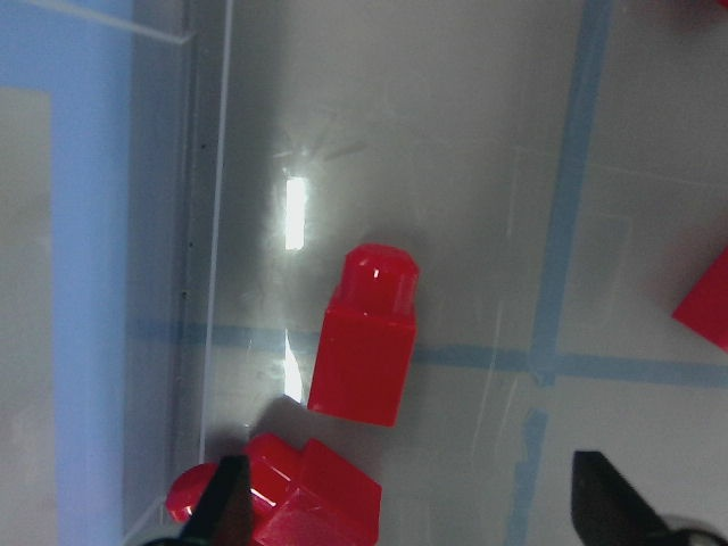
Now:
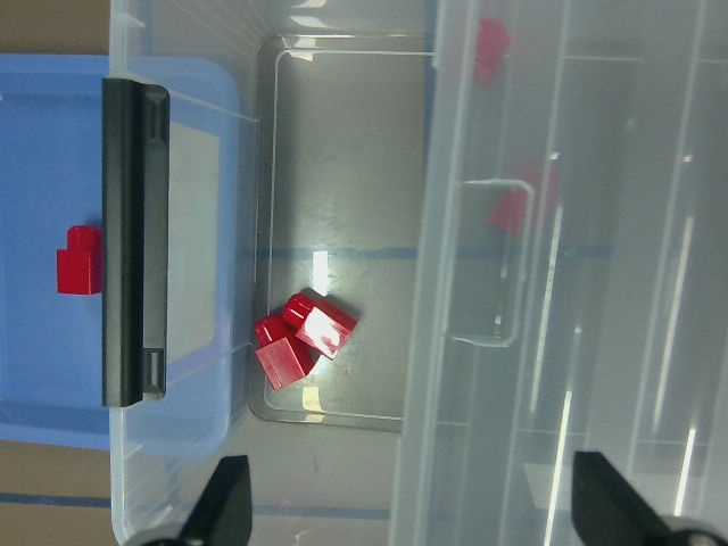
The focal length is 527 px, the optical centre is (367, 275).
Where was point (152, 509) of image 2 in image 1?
out of view
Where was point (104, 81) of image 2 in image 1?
out of view
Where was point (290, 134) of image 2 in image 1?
[263, 83]
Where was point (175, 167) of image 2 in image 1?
out of view
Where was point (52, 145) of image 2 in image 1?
out of view
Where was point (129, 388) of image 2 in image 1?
out of view
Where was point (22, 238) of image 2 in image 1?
out of view
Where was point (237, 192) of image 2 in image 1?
[126, 220]
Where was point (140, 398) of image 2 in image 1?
out of view
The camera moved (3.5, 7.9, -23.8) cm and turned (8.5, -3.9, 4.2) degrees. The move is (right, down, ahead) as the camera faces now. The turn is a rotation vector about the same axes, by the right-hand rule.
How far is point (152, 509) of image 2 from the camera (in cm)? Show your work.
Same point in image 1: out of view, so can't triangulate
Depth ≈ 32.8 cm
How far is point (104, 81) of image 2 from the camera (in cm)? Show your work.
Same point in image 1: out of view, so can't triangulate
Depth ≈ 27.0 cm
